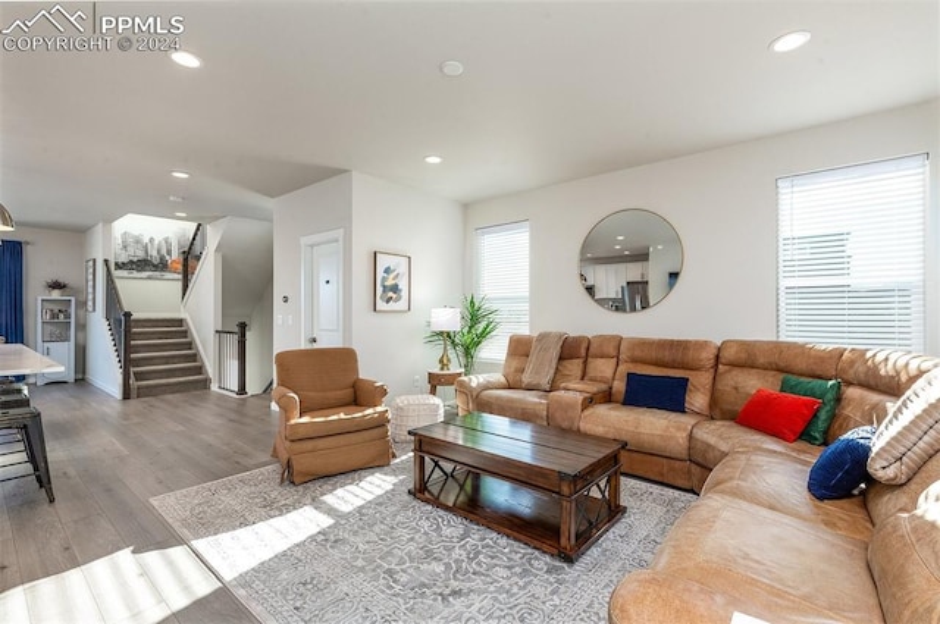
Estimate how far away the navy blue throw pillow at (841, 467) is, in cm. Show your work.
Endpoints: (850, 429), (849, 496)
Physical size ≈ 28.9 cm
Apparent size = sqrt((850 - 849)^2 + (496 - 429)^2) = 67 px
Focal length ≈ 430 px
Distance = focal length * physical size / apparent size = 430 * 28.9 / 67 = 185.5 cm
